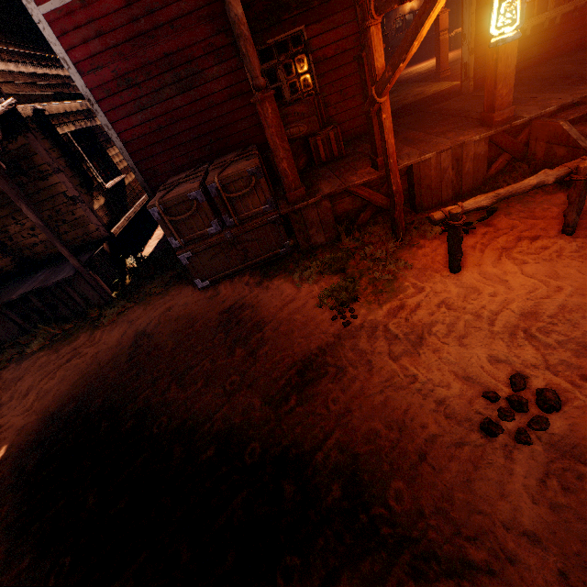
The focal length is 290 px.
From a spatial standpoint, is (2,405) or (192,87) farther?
(192,87)

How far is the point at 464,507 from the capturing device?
83.8 inches

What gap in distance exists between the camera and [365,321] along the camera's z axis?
3.83 metres

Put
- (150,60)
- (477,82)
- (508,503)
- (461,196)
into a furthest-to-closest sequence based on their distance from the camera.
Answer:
1. (477,82)
2. (150,60)
3. (461,196)
4. (508,503)

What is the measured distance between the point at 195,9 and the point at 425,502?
27.2 feet

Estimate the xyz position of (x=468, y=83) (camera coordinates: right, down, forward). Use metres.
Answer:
(4.10, -4.92, 6.89)

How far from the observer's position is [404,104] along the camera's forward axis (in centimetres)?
836

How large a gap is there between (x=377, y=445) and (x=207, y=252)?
14.2 feet

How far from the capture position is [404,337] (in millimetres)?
3443

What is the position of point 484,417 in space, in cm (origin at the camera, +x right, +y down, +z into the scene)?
(164, 107, 252)

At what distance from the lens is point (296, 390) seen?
3.37 meters

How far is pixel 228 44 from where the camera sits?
5.97 metres

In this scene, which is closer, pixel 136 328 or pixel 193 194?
pixel 193 194

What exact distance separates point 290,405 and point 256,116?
6416 millimetres

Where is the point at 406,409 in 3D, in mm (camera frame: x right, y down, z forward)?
(1079, 1106, 2797)

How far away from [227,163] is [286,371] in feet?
13.1

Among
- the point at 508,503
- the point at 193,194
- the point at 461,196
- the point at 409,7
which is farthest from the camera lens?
the point at 409,7

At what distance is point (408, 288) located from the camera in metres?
4.02

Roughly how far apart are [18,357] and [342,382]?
704 cm

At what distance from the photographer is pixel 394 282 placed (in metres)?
4.20

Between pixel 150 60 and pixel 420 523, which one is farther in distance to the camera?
pixel 150 60

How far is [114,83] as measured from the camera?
608cm

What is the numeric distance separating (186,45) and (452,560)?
8440 mm
